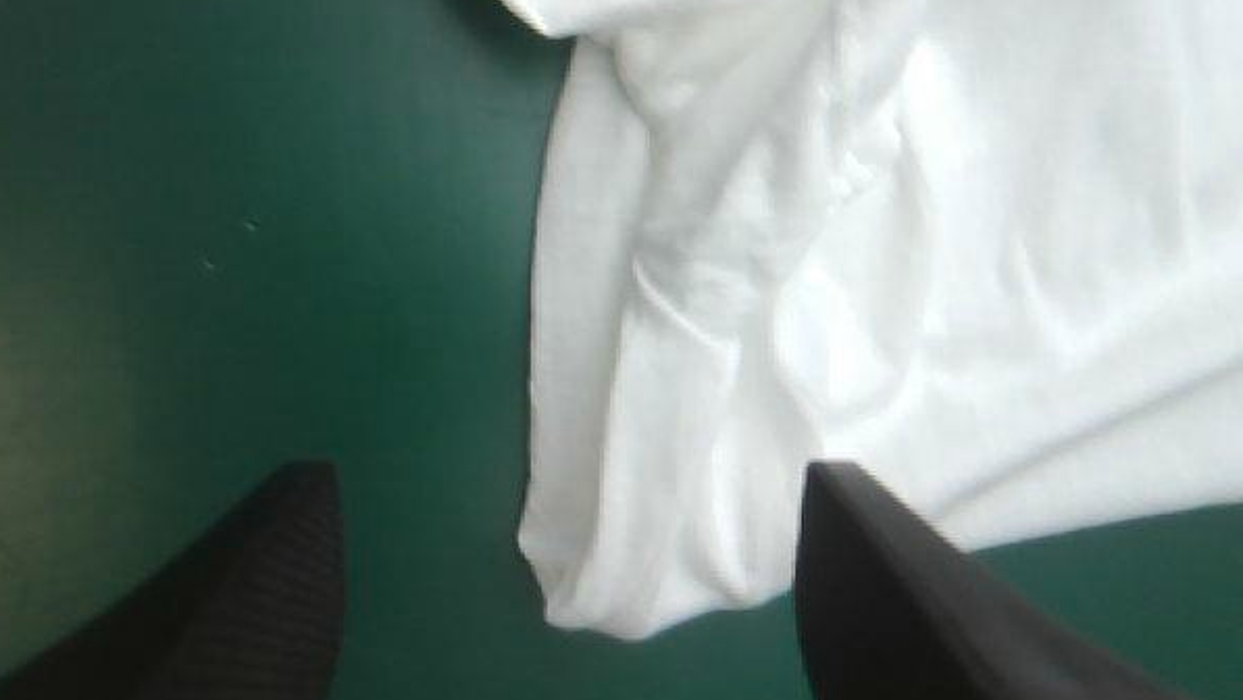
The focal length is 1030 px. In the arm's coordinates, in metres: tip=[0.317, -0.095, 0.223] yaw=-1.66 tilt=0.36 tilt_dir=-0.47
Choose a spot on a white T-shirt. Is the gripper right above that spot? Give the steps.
White T-shirt: at (894, 194)
Spot straight below the gripper: (497, 373)
Gap right in the image ~ 0.104 m
Gap up in the image ~ 0.042 m
Image right, in the arm's axes = (cos(yaw), sin(yaw)) = (cos(-1.66), sin(-1.66)) = (-0.089, -0.996)
Image up, in the arm's axes = (-sin(yaw), cos(yaw)) = (0.996, -0.089)
Move = gap right * image right + gap up * image up = 0.104 * (-0.089, -0.996) + 0.042 * (0.996, -0.089) = (0.033, -0.107) m
Goal = tip + move = (0.317, -0.095) + (0.033, -0.107) = (0.350, -0.202) m
Length of the move = sqrt(0.033**2 + (-0.107)**2) = 0.112 m
Lined up (within 0.02 m)? 0.112 >= 0.02, so no
